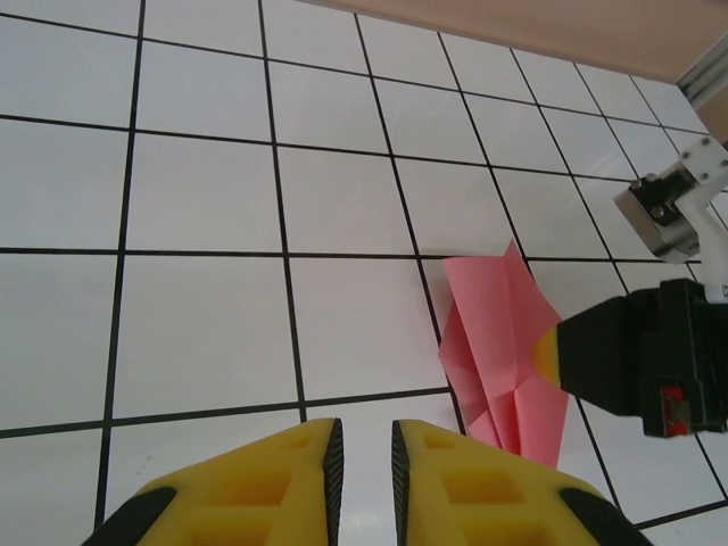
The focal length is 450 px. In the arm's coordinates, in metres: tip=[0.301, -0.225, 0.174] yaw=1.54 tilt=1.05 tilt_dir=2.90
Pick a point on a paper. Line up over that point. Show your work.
Paper: at (495, 330)
Where the gripper would land: (256, 504)
Offset right in the picture ≈ 0.142 m
Offset up in the picture ≈ 0.106 m
Picture right, in the arm's axes = (cos(yaw), sin(yaw)) = (cos(1.54), sin(1.54)) = (0.031, 1.000)
Picture up, in the arm's axes = (-sin(yaw), cos(yaw)) = (-1.000, 0.031)
Move = offset right × picture right + offset up × picture up = 0.142 × (0.031, 1.000) + 0.106 × (-1.000, 0.031) = (-0.102, 0.145) m
Goal = tip + move = (0.301, -0.225) + (-0.102, 0.145) = (0.199, -0.080) m
Length of the move = √((-0.102)² + 0.145²) = 0.177 m
Lined up to begin with (within 0.02 m)? 0.177 ≥ 0.02, so no
